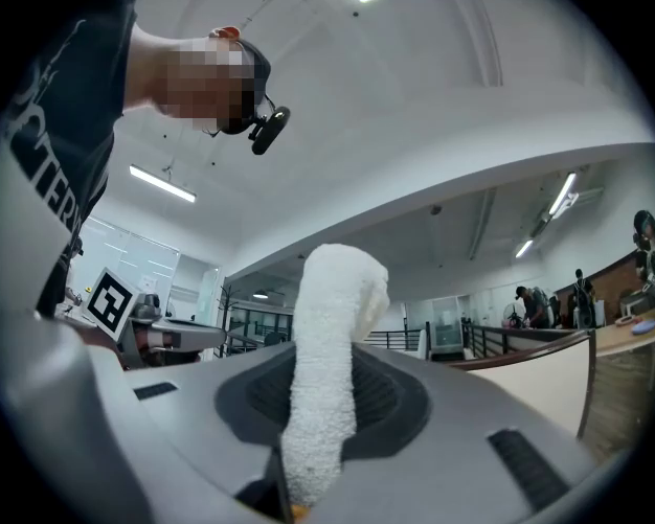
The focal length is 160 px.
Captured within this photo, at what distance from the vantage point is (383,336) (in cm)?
563.6

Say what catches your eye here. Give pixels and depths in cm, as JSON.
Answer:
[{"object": "cloth", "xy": [328, 371], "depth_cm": 7.9}]

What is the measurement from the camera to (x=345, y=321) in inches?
3.77

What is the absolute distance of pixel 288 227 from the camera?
6.532 ft

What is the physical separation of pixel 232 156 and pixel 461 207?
14.573 ft

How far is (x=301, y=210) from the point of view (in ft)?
6.289

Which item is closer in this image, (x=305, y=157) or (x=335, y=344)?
(x=335, y=344)

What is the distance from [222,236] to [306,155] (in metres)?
2.397

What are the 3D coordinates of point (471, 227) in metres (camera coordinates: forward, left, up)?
(2.947, -3.448, 0.830)

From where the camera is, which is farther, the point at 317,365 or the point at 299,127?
the point at 299,127

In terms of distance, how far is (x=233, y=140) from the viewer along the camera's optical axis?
1942 mm

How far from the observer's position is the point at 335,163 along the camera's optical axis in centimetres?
184.4

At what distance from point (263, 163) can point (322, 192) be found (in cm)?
153.6

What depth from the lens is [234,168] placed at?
2411 mm

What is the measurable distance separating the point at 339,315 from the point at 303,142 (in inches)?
110.57

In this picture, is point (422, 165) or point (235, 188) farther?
point (235, 188)

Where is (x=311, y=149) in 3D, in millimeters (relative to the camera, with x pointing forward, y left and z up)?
(2211, 264, 1820)

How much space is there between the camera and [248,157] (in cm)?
224.5
